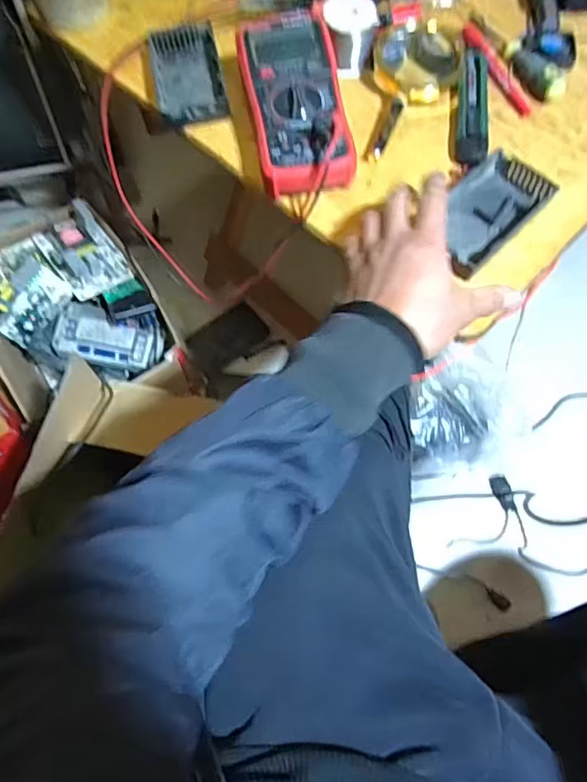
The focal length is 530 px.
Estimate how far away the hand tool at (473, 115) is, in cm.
52.6
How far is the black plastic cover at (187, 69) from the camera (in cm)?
55.9
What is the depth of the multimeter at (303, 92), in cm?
50.7
